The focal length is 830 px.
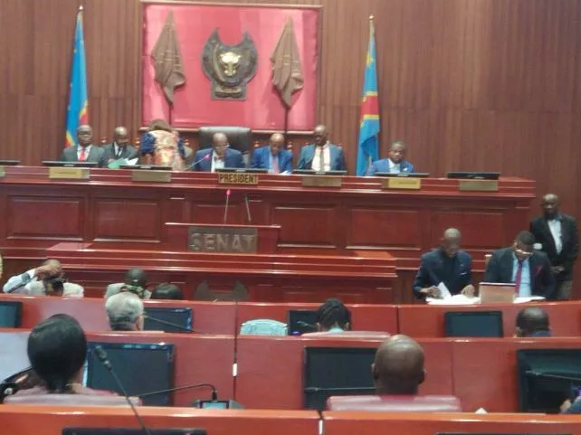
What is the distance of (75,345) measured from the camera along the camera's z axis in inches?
104

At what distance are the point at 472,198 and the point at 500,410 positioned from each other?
4439 millimetres

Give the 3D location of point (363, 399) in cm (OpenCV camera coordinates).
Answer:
(22, 55, 251)

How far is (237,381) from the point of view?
3.50 metres

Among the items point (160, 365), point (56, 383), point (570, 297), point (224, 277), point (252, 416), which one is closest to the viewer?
point (252, 416)

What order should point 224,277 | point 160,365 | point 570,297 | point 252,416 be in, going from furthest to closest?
point 570,297 > point 224,277 > point 160,365 > point 252,416

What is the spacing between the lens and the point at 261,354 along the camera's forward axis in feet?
11.5

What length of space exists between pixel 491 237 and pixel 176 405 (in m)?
5.05

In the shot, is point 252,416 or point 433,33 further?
point 433,33

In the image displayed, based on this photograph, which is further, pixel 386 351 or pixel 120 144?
pixel 120 144

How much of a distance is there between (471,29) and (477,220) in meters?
3.23

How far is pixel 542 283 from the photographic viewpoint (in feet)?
22.7

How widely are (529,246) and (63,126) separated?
5.95 m

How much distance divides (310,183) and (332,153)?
171 cm

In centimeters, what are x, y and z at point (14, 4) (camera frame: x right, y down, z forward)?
(-333, -258, 1000)

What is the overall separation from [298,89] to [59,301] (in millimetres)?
6007

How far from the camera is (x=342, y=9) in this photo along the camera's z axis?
33.1 feet

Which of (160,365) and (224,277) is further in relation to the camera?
(224,277)

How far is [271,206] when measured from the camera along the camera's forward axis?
7.69 m

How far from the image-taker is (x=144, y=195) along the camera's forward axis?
7625 mm

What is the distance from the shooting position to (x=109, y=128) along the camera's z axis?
1014 centimetres

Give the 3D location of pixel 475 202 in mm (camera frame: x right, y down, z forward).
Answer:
(1750, -146, 7864)

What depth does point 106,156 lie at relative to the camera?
28.9 ft
